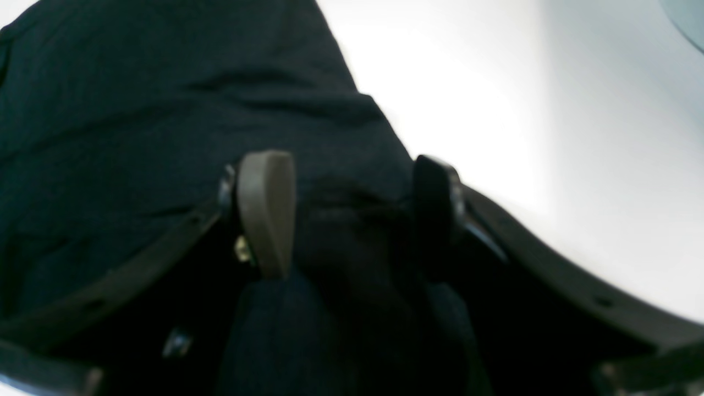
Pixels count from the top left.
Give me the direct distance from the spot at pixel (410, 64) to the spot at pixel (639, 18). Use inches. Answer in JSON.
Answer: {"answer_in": 4.5}
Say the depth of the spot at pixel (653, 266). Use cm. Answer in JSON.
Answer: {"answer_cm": 11.7}
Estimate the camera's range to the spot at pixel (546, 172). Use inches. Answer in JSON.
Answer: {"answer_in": 5.1}
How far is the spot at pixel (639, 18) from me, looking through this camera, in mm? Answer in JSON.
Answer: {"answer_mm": 145}
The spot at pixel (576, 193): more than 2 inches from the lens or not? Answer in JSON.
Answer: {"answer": true}
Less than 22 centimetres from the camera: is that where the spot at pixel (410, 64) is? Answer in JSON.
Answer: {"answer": true}
